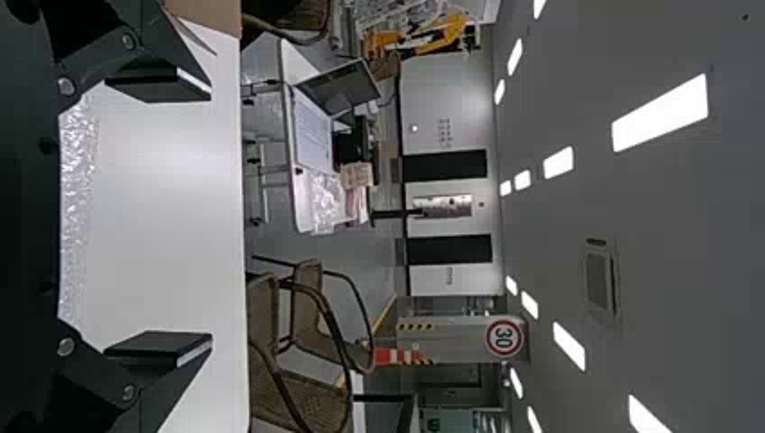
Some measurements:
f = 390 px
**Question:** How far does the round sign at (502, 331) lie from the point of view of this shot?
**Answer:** around 184.5 in

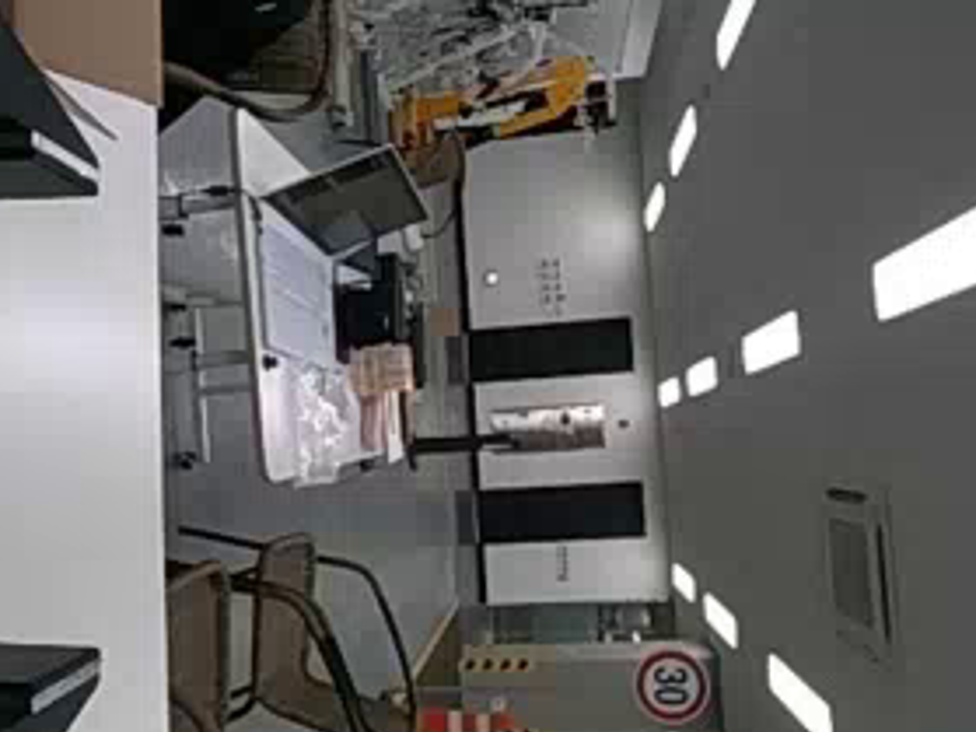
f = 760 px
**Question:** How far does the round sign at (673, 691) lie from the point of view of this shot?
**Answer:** around 181.5 in

